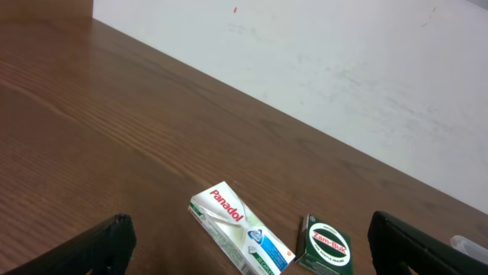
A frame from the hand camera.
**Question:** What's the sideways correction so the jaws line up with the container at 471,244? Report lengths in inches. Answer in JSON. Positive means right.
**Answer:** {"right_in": 10.1}

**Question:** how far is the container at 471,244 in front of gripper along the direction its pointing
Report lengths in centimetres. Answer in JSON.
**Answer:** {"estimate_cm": 12.7}

